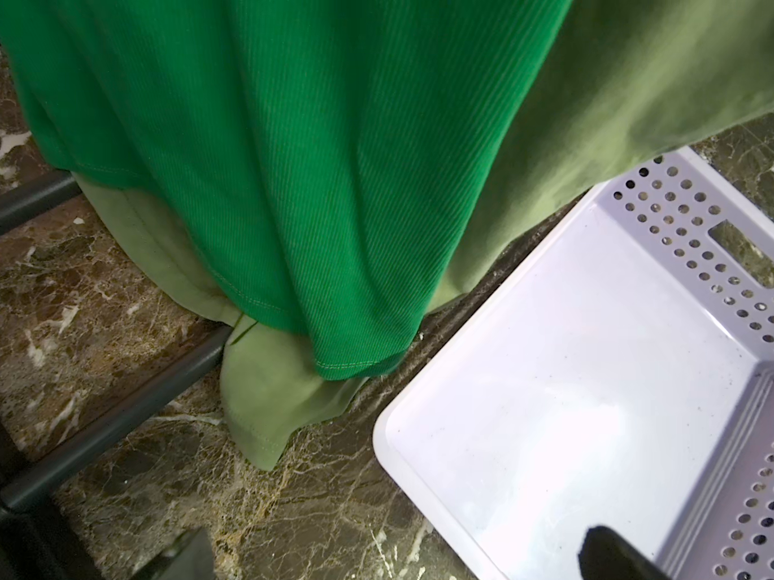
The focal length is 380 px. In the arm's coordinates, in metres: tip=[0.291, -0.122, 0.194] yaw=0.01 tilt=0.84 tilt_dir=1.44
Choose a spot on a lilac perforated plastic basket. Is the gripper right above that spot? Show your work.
Lilac perforated plastic basket: at (667, 391)
Where the gripper would land: (353, 503)
Error right in the image ≈ 0.272 m
Error up in the image ≈ 0.080 m
Image right, in the arm's axes = (cos(yaw), sin(yaw)) = (cos(0.01), sin(0.01)) = (1.000, 0.010)
Image up, in the arm's axes = (-sin(yaw), cos(yaw)) = (-0.010, 1.000)
Move = error right × image right + error up × image up = 0.272 × (1.000, 0.010) + 0.080 × (-0.010, 1.000) = (0.271, 0.083) m
New position = tip + move = (0.291, -0.122) + (0.271, 0.083) = (0.562, -0.039) m
Length of the move = √(0.271² + 0.083²) = 0.283 m
Lined up (within 0.02 m)? 0.283 ≥ 0.02, so no
